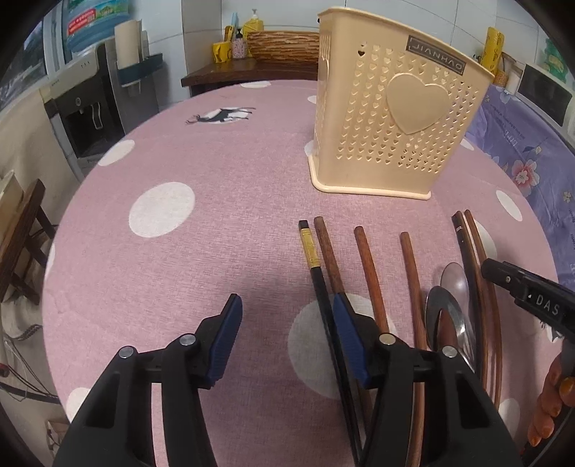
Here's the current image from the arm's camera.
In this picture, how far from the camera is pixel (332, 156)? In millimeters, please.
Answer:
164 mm
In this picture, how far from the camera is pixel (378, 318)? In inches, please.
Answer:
5.0 in
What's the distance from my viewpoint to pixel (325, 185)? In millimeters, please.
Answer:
191 mm
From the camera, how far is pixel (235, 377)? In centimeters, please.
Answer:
10.4 cm
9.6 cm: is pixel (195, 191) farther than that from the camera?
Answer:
yes
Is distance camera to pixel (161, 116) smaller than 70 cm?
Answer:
yes
